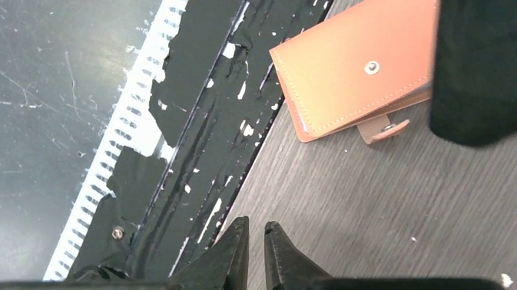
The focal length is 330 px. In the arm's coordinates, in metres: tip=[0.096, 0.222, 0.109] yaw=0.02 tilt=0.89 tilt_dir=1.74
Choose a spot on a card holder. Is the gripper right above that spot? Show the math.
Card holder: pixel (355, 64)
Where the gripper would land: (283, 212)
Offset right in the picture ~ 0.050 m
Offset up in the picture ~ 0.096 m
Picture right, in the arm's axes = (cos(yaw), sin(yaw)) = (cos(0.02), sin(0.02)) = (1.000, 0.020)
Picture up, in the arm's axes = (-sin(yaw), cos(yaw)) = (-0.020, 1.000)
Move = offset right * picture right + offset up * picture up = 0.050 * (1.000, 0.020) + 0.096 * (-0.020, 1.000) = (0.048, 0.097) m
New position = tip + move = (0.096, 0.222) + (0.048, 0.097) = (0.144, 0.319) m
Length of the move = sqrt(0.048**2 + 0.097**2) = 0.108 m
Lined up (within 0.02 m)? 0.108 >= 0.02, so no
